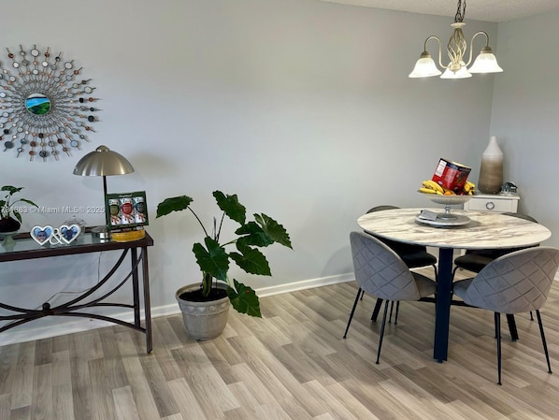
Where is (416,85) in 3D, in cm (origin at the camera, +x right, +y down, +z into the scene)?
(125, -114, 407)

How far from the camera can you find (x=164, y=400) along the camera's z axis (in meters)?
2.28

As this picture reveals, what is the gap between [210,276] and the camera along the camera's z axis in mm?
2858

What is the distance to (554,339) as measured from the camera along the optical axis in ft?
9.56

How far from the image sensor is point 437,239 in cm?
245

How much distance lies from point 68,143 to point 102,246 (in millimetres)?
774

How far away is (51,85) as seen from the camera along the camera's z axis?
2752mm

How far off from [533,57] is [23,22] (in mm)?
4111

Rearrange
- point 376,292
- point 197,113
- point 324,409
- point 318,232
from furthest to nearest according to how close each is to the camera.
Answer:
point 318,232
point 197,113
point 376,292
point 324,409

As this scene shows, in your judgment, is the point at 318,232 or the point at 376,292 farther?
the point at 318,232

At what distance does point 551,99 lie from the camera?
398cm

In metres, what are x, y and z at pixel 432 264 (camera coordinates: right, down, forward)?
(1.12, 0.40, 3.26)

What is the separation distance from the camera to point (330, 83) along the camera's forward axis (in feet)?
12.0

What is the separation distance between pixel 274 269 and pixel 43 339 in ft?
5.68

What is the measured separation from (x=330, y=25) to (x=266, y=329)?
2.42 m

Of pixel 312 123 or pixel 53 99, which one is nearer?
pixel 53 99

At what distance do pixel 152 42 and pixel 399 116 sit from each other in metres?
2.22

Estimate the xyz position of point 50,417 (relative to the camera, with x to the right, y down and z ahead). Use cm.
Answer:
(-110, 100, 215)

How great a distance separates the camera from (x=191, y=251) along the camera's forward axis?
3353 millimetres

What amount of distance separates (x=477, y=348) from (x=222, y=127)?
2288mm

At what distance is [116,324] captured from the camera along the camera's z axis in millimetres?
3025

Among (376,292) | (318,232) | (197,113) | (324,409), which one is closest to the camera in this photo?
(324,409)

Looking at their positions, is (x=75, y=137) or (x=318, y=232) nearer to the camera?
(x=75, y=137)
